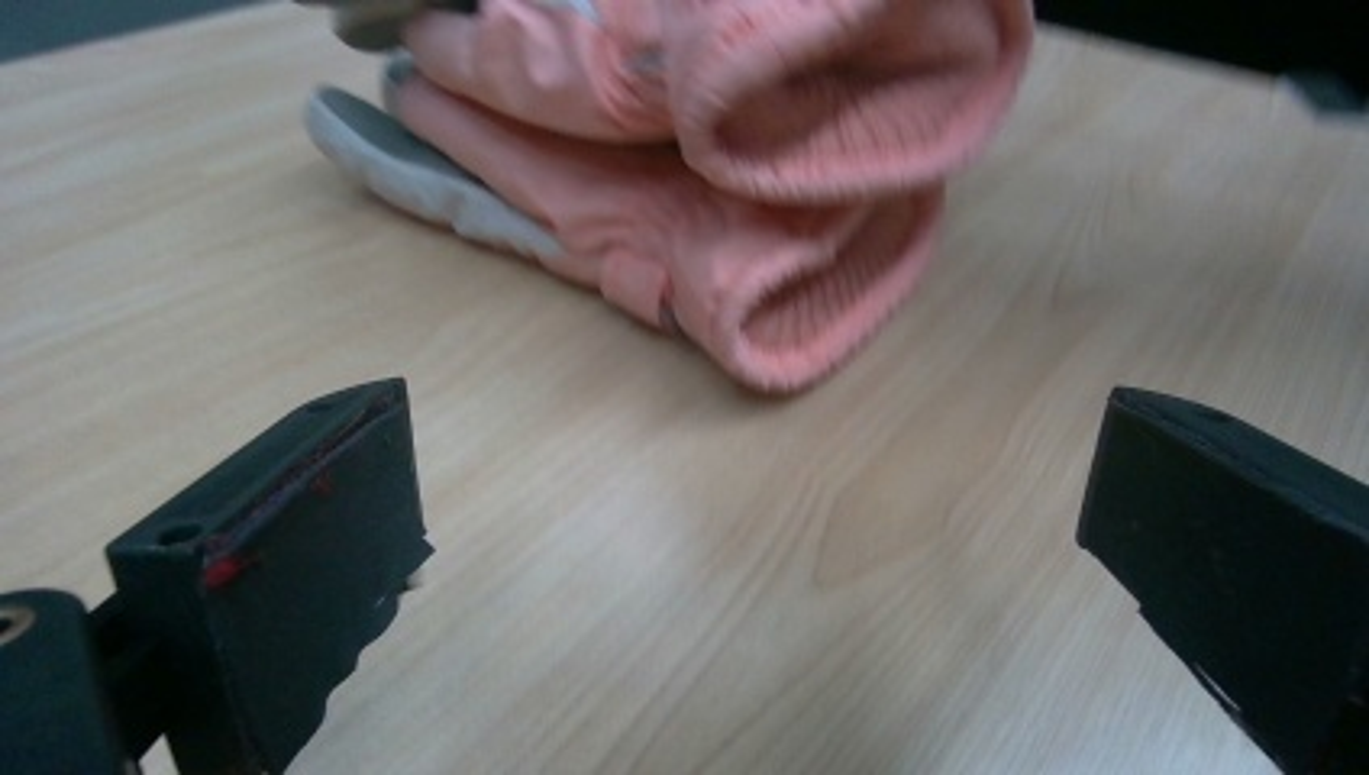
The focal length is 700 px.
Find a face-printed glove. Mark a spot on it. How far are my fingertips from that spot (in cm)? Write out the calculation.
Where the fingertips would meet: at (744, 434), depth ≈ 11.4 cm
Face-printed glove: at (776, 282), depth ≈ 17.4 cm
Ahead = object depth − fingertip depth = 17.4 − 11.4 = 6.0 cm
Right of the fingertips ≈ 1.3 cm
Down from the fingertips ≈ -3.4 cm
Total distance = √(ahead² + right² + down²) = √(6.0² + 1.3² + (-3.4)²) = 7.0 cm
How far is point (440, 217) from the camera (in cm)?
24.0
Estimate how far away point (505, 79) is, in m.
0.201
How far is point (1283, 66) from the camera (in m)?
0.340
